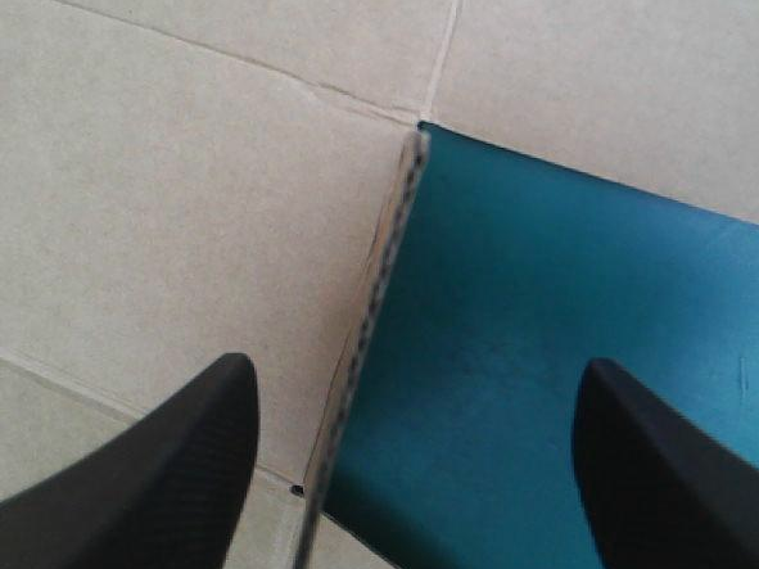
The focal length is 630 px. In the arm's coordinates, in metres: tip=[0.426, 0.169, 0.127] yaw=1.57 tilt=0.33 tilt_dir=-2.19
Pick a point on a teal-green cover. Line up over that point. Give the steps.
Teal-green cover: pixel (538, 289)
Going straight down, the gripper lands at: (456, 336)
Gap right in the image: about 0.020 m
Gap up in the image: about 0.014 m
Image right, in the arm's axes = (cos(yaw), sin(yaw)) = (cos(1.57), sin(1.57)) = (0.001, 1.000)
Image up, in the arm's axes = (-sin(yaw), cos(yaw)) = (-1.000, 0.001)
Move = gap right * image right + gap up * image up = 0.020 * (0.001, 1.000) + 0.014 * (-1.000, 0.001) = (-0.014, 0.020) m
Goal = tip + move = (0.426, 0.169) + (-0.014, 0.020) = (0.412, 0.189) m
Distance to move = sqrt((-0.014)^2 + 0.020^2) = 0.024 m
Lined up already (within 0.02 m)? 0.024 >= 0.02, so no
